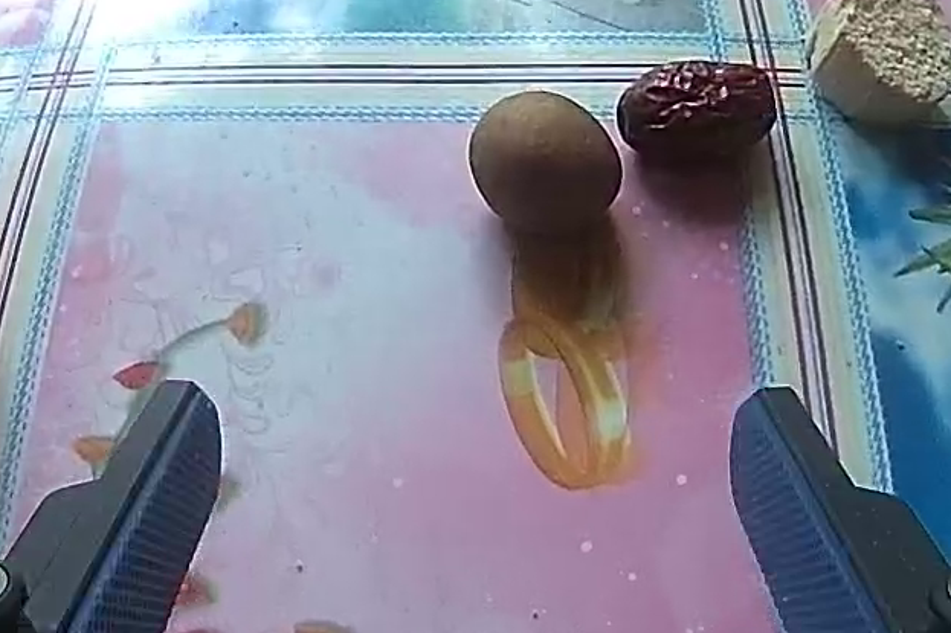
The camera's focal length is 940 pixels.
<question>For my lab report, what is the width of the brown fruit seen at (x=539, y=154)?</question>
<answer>25 mm</answer>
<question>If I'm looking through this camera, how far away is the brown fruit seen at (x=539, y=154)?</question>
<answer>155 mm</answer>
